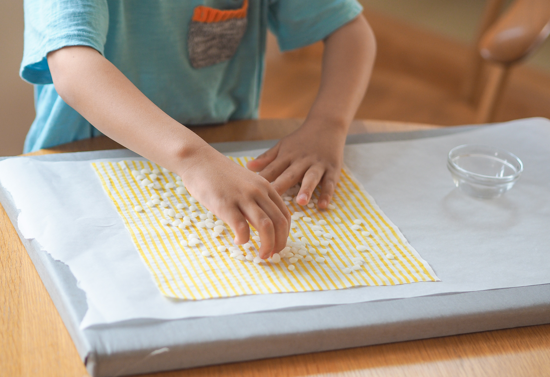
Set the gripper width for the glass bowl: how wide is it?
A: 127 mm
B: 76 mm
B
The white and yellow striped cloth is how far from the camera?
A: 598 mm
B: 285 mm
A
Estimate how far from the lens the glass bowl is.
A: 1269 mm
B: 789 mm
B
